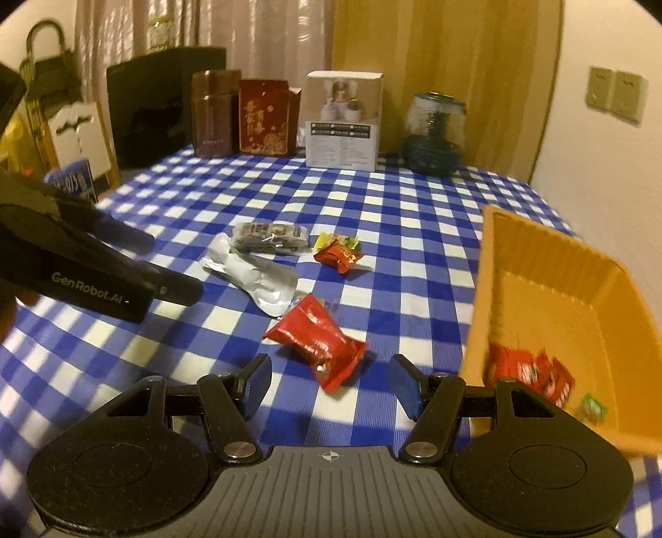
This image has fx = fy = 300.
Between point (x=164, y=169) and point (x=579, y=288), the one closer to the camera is point (x=579, y=288).
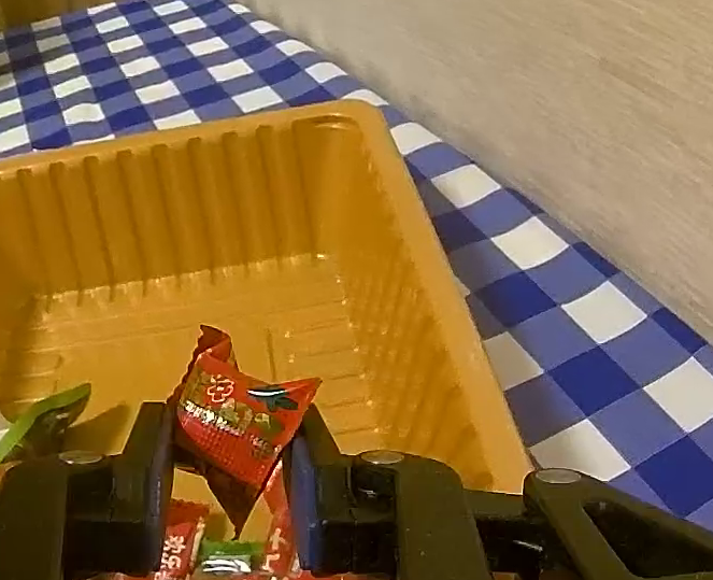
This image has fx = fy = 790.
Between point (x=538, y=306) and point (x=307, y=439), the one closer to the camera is point (x=307, y=439).
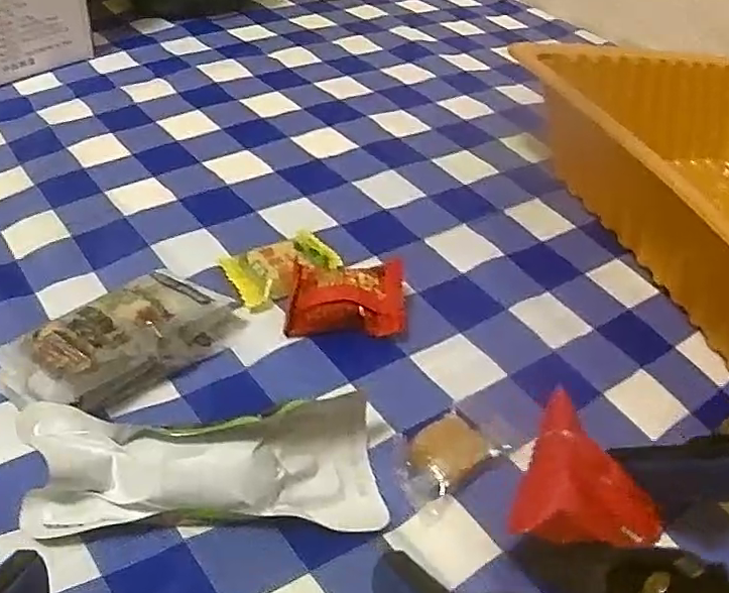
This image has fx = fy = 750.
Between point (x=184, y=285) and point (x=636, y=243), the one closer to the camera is point (x=184, y=285).
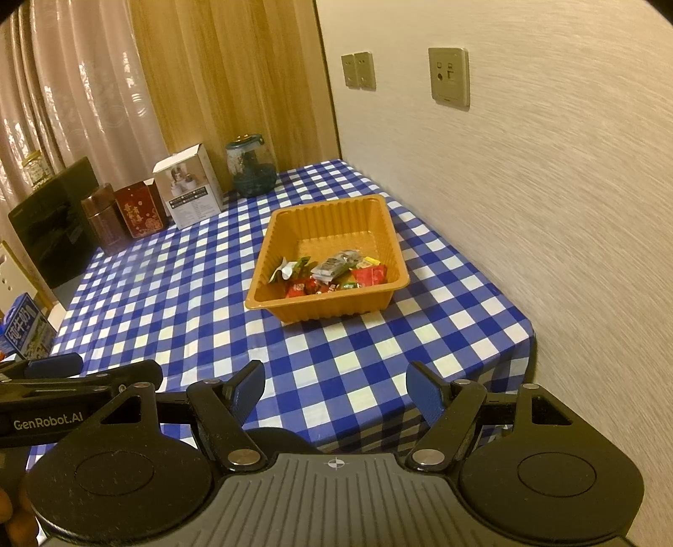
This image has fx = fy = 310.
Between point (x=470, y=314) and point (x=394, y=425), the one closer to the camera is point (x=394, y=425).
